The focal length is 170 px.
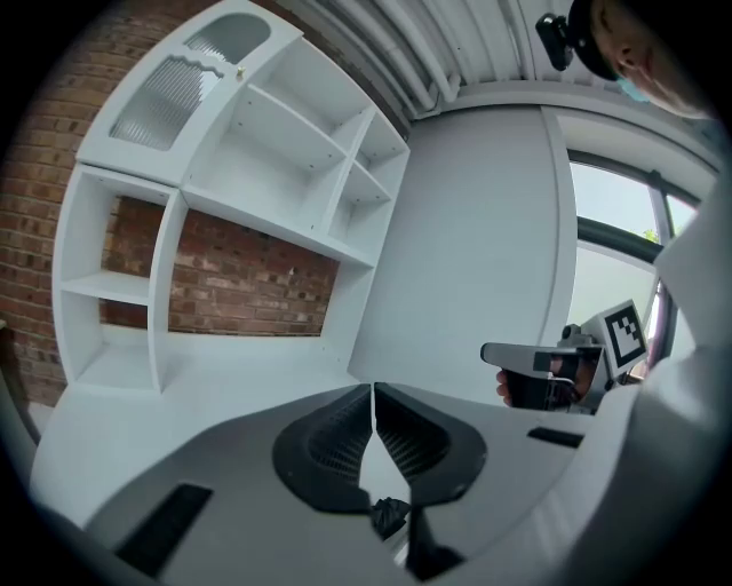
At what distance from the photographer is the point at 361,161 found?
31.65 inches

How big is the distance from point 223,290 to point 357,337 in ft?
2.73

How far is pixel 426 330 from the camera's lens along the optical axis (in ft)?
2.89

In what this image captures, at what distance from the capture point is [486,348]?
164 millimetres

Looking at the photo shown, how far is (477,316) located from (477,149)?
1.04 metres

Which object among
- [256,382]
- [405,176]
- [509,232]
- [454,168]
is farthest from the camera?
[405,176]

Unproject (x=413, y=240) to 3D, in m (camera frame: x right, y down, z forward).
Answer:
(0.281, -0.328, 1.000)

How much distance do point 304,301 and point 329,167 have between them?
0.63 metres

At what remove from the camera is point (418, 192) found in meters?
1.02

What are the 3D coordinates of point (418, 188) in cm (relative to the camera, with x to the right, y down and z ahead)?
(33.9, -71.3, 102.0)

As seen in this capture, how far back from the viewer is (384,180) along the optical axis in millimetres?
751

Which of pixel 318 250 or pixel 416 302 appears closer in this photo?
pixel 318 250

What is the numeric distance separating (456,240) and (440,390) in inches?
30.98

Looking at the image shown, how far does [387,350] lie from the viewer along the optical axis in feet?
3.29

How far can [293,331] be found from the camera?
0.86 meters

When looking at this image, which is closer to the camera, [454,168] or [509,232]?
[509,232]

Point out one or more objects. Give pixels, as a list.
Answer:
- umbrella (389, 516)

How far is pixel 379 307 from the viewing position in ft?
3.55
